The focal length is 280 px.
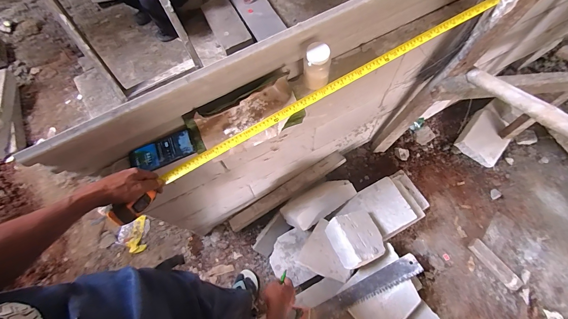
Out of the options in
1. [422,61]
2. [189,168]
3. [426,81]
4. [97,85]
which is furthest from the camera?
[97,85]

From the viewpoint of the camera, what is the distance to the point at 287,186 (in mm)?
1237

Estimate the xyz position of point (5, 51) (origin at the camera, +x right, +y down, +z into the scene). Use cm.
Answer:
(-167.1, -64.8, 170.4)

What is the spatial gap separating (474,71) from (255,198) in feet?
2.988

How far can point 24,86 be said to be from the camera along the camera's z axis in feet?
5.473

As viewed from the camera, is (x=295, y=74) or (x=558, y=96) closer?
(x=295, y=74)

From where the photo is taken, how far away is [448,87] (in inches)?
35.05

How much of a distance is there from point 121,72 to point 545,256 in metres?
2.404

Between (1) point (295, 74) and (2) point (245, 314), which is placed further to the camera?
(1) point (295, 74)

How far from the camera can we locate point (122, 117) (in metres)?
0.564

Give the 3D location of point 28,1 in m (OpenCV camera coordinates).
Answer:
(-1.573, -0.975, 1.748)

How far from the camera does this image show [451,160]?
1.461m

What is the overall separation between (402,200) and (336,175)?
31.4 cm

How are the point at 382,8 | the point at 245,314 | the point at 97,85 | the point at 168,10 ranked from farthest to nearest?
the point at 97,85
the point at 168,10
the point at 382,8
the point at 245,314

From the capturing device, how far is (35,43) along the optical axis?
1768 millimetres

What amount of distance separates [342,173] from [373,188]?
195 millimetres

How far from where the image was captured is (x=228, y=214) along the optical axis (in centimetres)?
124.3

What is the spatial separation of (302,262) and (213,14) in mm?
1650

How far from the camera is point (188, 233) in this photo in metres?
1.378

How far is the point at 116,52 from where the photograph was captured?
1754mm

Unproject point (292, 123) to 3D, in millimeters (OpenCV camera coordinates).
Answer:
(22, -94, 746)

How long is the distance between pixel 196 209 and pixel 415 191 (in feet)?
3.016

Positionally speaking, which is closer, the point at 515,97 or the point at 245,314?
the point at 245,314
